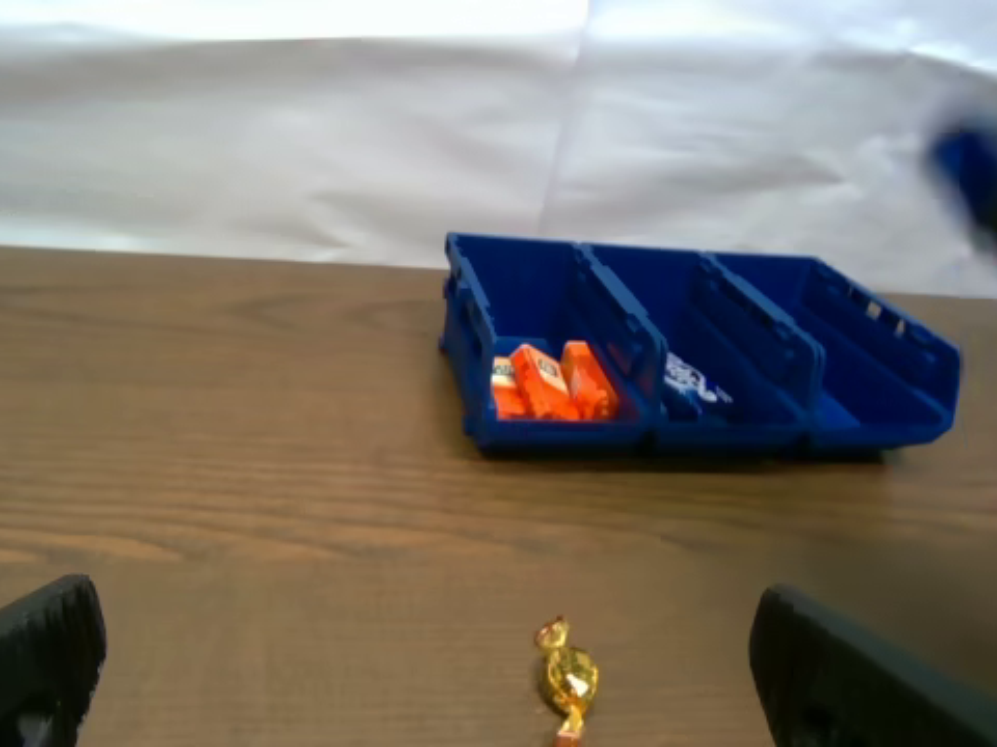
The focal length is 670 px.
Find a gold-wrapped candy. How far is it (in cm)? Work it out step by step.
Position in the image: (566, 679)
Endpoints: (540, 685), (596, 677)
Span in pixels = sqrt((596 - 540)**2 + (685 - 677)**2) = 57 px
Real span ~ 2.2 cm
Depth = focal length * real span / span in pixels = 670 * 2.2 / 57 = 25.9 cm
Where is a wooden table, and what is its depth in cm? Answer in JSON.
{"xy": [75, 416], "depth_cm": 38.4}
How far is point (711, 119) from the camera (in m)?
0.591
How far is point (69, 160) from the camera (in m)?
0.552
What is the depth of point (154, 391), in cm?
41.3
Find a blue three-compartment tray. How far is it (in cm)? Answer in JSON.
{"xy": [885, 343], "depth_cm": 43.7}
